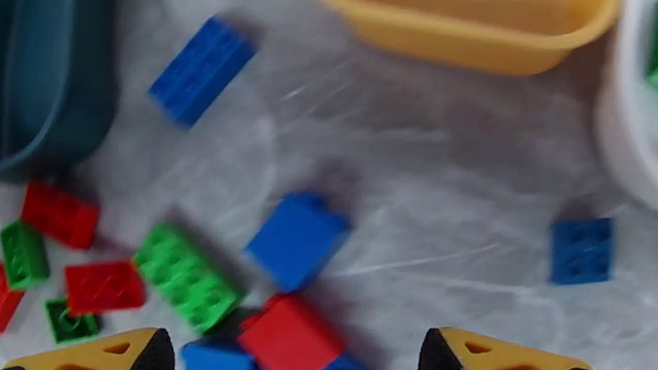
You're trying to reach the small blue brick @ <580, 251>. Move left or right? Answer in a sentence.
The answer is right.
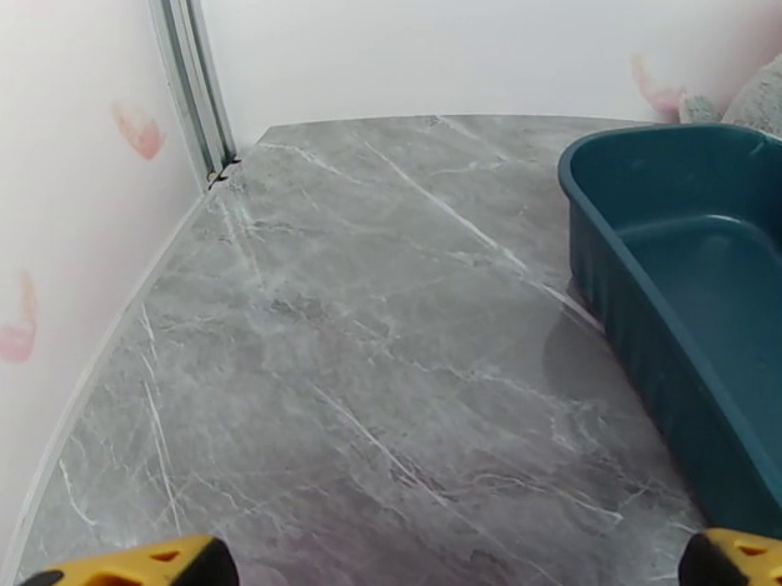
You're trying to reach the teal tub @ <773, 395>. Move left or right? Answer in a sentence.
The answer is right.
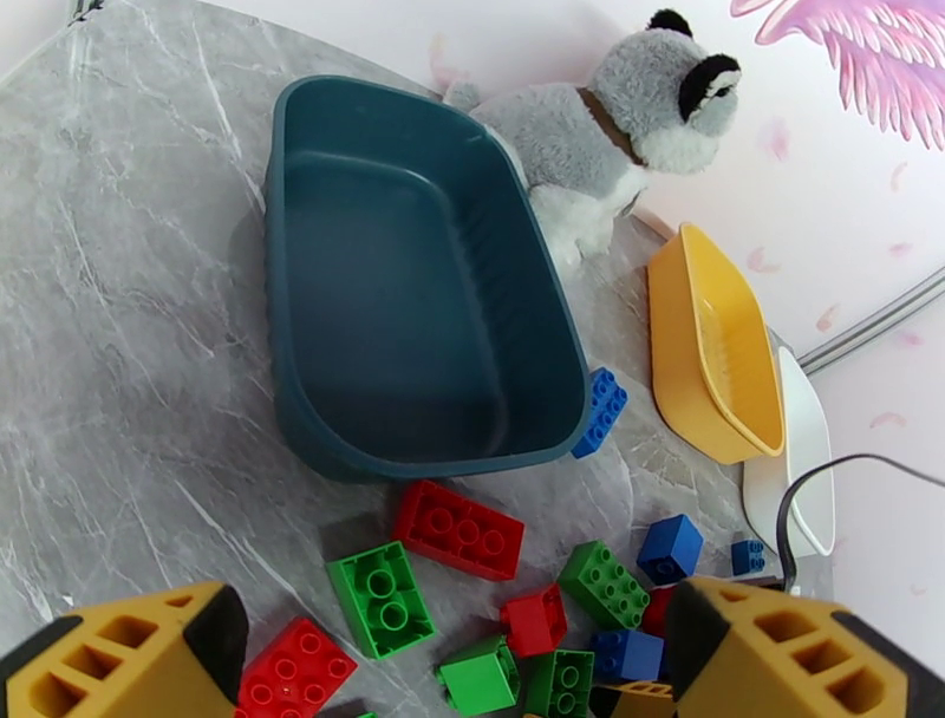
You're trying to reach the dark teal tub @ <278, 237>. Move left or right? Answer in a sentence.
The answer is left.
